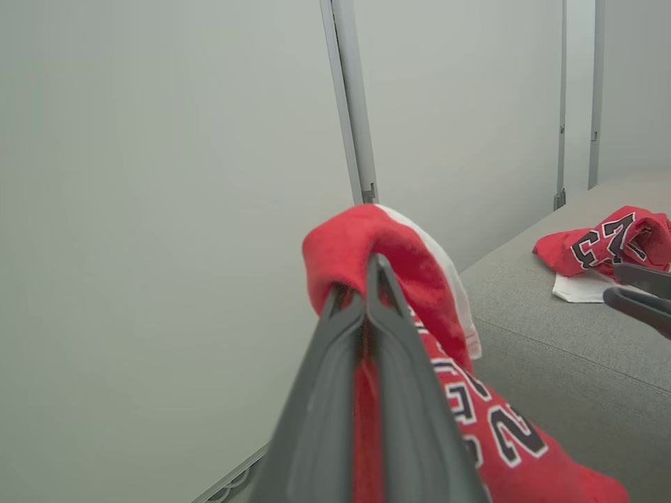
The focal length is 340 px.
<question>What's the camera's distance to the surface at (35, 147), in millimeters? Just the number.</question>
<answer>420</answer>
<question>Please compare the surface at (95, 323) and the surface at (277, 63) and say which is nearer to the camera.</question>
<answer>surface at (95, 323)</answer>
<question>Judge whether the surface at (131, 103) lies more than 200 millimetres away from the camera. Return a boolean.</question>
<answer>true</answer>
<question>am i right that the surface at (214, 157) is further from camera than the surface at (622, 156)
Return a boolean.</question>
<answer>false</answer>
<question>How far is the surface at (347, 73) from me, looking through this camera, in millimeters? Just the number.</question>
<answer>668</answer>
